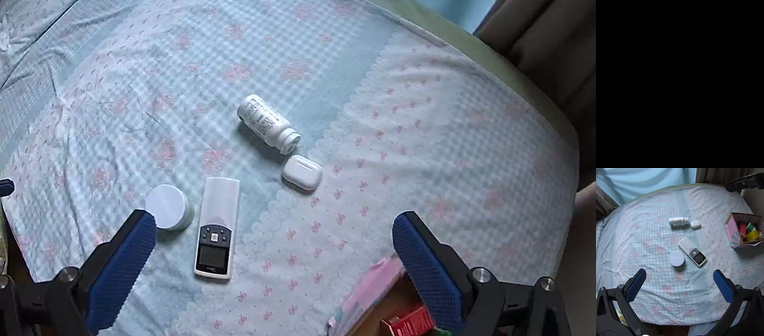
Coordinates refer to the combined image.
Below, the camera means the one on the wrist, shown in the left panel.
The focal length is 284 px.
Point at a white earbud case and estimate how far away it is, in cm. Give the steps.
Location: (302, 172)
Edge pixels: (284, 163), (320, 181)
Size in the image = sqrt((320 - 284)**2 + (181 - 163)**2) = 40 px
Physical size ~ 6.0 cm
Distance = focal length * physical size / size in the image = 284 * 6.0 / 40 = 42.6 cm
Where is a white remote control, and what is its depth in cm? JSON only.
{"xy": [216, 226], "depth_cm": 39.9}
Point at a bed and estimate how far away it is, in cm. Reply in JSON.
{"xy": [179, 60], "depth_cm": 55.3}
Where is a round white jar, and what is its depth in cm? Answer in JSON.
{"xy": [170, 206], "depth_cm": 39.3}
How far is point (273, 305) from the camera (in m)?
0.36
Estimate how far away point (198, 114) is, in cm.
49.5
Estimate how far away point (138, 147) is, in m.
0.48
